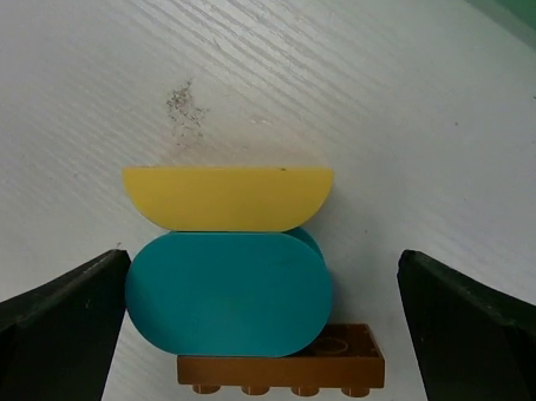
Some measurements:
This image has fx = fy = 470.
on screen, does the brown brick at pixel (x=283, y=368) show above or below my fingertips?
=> The brown brick at pixel (x=283, y=368) appears below the fingertips in the picture.
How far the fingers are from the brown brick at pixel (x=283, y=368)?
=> The gap is 0.034 meters.
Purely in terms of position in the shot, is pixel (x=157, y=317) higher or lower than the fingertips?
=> In the shot, pixel (x=157, y=317) appears lower than the fingertips.
